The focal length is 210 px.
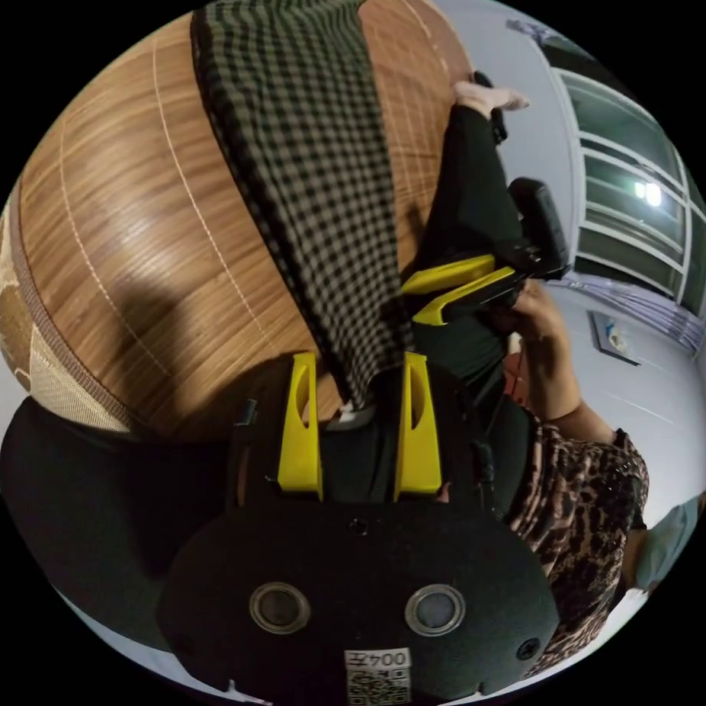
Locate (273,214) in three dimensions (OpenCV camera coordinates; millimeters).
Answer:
(-52, -90, 118)

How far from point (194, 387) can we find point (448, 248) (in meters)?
0.366

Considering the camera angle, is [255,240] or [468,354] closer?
[255,240]

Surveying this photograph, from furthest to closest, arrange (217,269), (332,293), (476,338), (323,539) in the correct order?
(476,338), (332,293), (217,269), (323,539)

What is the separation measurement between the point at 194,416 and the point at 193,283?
91 mm

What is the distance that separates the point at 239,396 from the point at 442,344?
0.823ft

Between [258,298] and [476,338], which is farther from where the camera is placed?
[476,338]

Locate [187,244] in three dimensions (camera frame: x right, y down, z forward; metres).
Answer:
(-0.101, -0.067, 0.099)

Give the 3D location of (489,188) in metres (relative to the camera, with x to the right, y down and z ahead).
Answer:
(0.249, -0.307, 0.280)

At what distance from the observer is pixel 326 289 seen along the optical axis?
177 millimetres

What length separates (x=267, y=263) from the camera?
0.144m

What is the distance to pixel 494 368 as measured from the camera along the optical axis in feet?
0.911

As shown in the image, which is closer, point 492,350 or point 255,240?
point 255,240

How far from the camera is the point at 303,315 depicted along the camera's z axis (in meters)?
0.182

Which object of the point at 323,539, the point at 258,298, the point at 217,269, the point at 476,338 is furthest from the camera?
the point at 476,338

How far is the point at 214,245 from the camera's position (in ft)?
0.367

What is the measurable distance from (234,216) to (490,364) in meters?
0.346

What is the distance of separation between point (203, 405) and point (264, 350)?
6.3 centimetres

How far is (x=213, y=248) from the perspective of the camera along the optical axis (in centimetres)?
11.2

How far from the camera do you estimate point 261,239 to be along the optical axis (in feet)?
0.437

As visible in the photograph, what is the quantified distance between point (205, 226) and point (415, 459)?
168 mm

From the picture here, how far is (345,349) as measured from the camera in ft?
0.730

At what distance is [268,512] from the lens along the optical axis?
4.7 cm
